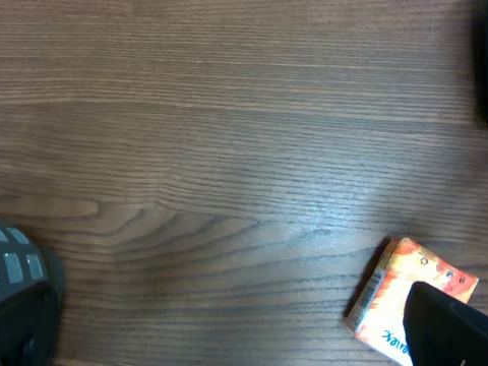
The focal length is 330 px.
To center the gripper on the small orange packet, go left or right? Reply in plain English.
With respect to the fingers, the small orange packet is located on the right.
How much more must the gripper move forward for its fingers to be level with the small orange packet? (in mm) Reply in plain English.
To be level with the small orange packet, the gripper must still advance 101 millimetres.
